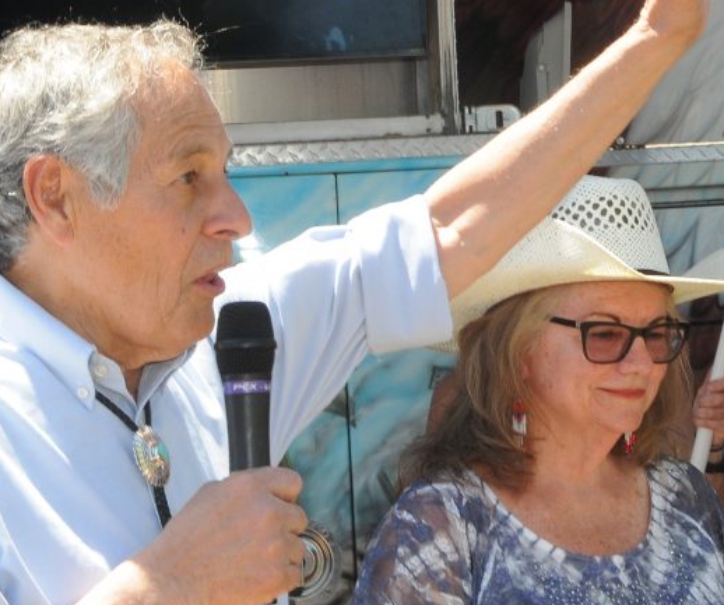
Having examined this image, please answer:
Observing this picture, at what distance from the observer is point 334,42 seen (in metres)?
5.08

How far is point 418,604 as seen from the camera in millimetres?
2444

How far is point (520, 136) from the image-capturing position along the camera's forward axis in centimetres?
219

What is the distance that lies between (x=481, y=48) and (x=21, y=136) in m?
3.68

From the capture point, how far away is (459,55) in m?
5.31

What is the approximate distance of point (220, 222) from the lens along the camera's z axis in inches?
71.2

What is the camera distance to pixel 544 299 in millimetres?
2904

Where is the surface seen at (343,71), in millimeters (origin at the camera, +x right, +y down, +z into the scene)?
(-65, -802, 5517)

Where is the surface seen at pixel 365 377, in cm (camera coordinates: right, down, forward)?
(1, 22, 453)

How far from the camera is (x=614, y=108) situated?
218cm

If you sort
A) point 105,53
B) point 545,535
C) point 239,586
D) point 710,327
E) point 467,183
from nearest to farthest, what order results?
point 239,586 < point 105,53 < point 467,183 < point 545,535 < point 710,327

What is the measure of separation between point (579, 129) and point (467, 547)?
2.44 ft

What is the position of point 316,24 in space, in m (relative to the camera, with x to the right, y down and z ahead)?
(-0.14, -0.89, 5.09)

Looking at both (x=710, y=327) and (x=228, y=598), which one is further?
(x=710, y=327)

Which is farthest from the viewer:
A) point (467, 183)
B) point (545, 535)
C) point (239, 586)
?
point (545, 535)

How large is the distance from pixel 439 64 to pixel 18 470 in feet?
12.1

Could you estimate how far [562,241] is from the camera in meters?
2.89

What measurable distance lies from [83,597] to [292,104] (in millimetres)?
4044

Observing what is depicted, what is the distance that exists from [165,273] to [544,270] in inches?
47.4

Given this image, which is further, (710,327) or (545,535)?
(710,327)

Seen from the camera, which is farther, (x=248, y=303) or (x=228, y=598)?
(x=248, y=303)

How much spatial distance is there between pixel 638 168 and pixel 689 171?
16 centimetres

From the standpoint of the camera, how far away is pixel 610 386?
9.14 feet
